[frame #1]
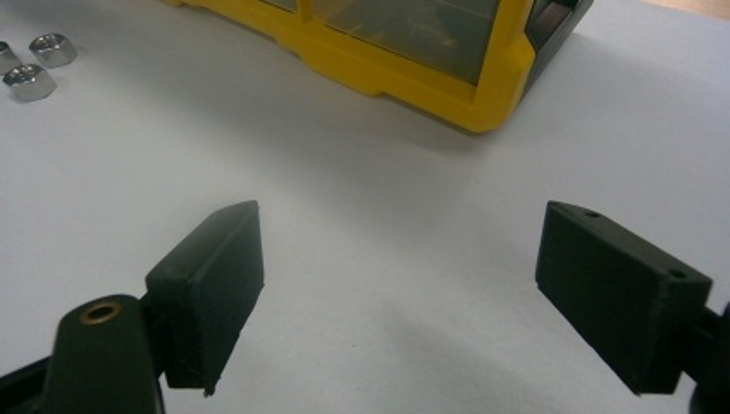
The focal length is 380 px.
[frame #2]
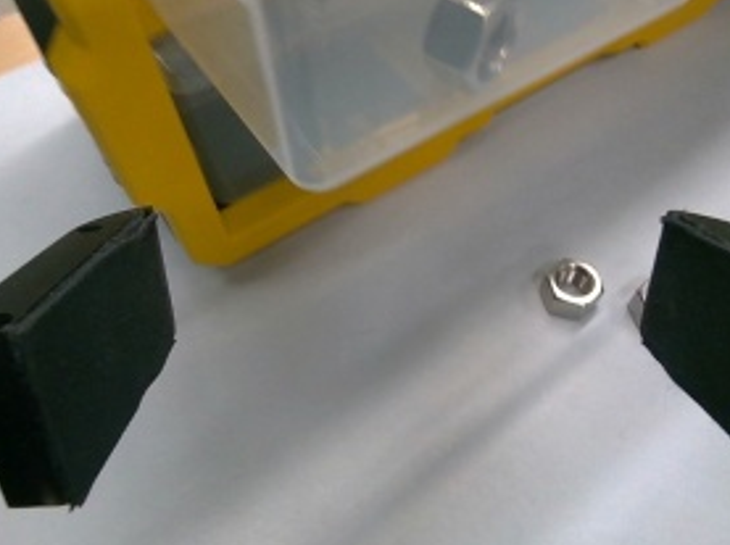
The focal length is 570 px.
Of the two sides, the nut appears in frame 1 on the left.
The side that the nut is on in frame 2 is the right.
